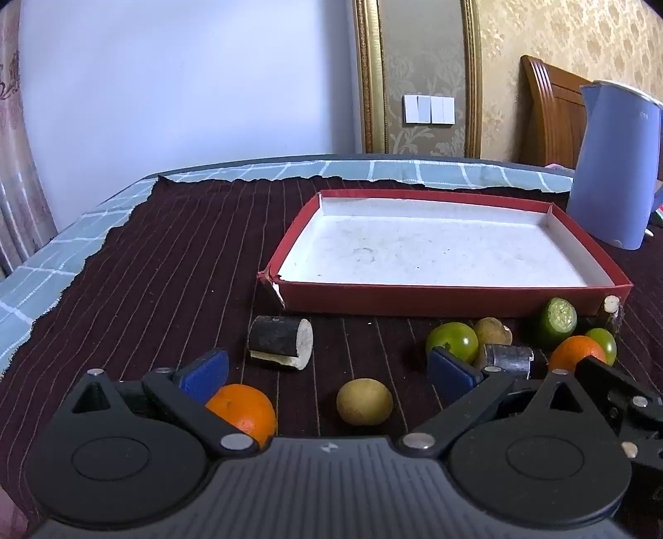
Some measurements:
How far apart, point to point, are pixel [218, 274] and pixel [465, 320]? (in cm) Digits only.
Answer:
23.4
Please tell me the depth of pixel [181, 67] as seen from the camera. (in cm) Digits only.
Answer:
74.0
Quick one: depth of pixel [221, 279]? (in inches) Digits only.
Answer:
11.5
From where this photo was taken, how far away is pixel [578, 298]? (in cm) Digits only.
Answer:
19.2
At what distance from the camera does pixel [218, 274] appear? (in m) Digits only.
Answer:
0.301
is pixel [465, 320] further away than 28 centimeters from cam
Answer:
no
